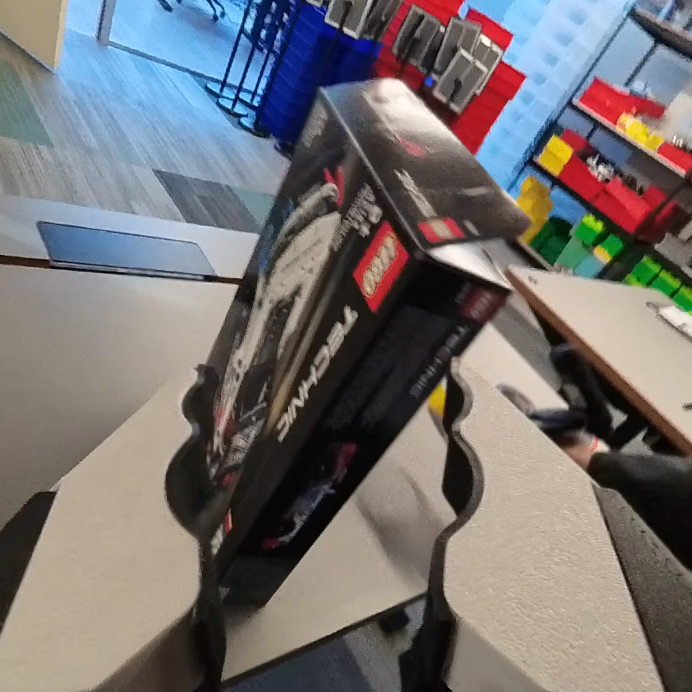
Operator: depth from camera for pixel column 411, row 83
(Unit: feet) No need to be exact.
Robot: 15 feet
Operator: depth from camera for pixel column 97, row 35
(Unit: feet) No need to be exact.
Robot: 14 feet
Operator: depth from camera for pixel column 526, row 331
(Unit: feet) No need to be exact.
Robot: 12 feet
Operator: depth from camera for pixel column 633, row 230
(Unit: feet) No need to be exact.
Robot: 14 feet
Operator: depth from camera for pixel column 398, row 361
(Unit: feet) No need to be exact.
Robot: 1 foot
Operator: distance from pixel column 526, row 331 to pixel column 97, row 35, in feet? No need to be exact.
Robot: 12 feet
